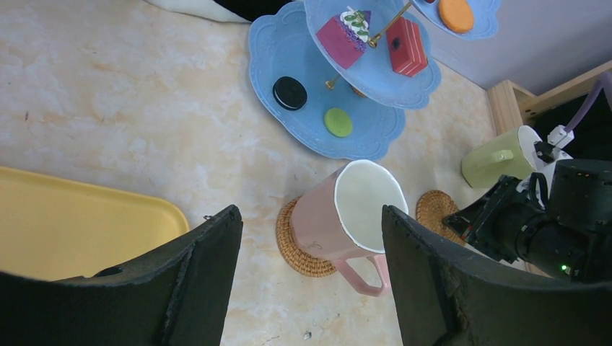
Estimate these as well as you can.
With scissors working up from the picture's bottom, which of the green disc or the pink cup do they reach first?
the pink cup

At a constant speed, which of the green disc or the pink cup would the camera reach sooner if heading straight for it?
the pink cup

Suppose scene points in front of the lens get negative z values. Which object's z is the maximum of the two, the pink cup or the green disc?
the pink cup

